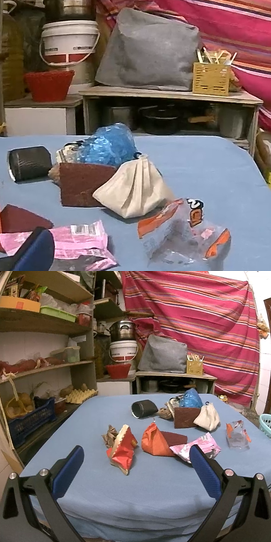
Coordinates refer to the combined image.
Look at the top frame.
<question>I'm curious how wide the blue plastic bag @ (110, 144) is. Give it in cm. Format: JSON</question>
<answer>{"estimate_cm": 8.1}</answer>
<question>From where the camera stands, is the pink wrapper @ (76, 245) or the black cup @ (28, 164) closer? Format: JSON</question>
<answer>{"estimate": "pink wrapper"}</answer>
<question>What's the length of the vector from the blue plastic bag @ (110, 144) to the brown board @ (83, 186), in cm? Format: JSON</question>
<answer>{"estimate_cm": 7.2}</answer>
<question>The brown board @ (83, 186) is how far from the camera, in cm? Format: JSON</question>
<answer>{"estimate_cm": 38.5}</answer>
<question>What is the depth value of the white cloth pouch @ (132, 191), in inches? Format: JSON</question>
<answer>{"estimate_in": 14.3}</answer>
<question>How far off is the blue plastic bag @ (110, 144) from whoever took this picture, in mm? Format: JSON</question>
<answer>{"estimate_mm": 403}</answer>
